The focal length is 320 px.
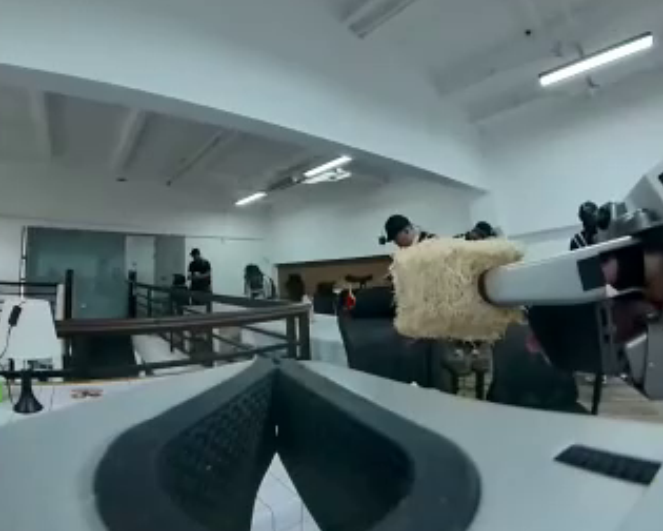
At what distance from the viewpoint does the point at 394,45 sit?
9.812 ft

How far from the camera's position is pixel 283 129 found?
1.98 meters

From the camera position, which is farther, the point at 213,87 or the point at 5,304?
the point at 213,87

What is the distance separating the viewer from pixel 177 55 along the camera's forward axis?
142.5 cm

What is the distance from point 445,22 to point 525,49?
1.07 meters

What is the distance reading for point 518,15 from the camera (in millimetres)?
2535

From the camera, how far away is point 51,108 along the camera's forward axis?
9.945ft

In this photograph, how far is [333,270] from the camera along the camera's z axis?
18.793ft

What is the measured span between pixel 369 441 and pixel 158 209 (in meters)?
6.67

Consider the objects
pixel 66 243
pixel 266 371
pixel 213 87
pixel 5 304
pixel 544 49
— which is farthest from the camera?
pixel 66 243

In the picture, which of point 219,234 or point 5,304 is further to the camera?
point 219,234

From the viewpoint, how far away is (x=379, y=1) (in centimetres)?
223.4

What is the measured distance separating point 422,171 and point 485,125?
203.0cm

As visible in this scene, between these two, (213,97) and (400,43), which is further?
(400,43)

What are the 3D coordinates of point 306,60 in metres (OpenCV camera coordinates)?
(-0.150, -1.585, 2.140)

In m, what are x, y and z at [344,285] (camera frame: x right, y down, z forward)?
(0.161, 0.254, 4.065)

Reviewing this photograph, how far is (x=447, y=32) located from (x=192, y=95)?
290.0 centimetres

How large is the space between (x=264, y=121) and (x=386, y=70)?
1.79 m

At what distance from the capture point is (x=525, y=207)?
164.31 inches

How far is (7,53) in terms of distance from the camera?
781 millimetres

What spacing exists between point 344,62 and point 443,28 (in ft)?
4.37

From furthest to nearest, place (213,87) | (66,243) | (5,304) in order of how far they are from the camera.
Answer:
1. (66,243)
2. (213,87)
3. (5,304)

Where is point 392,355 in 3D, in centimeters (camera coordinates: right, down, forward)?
(34.8, 50.7, 182.9)
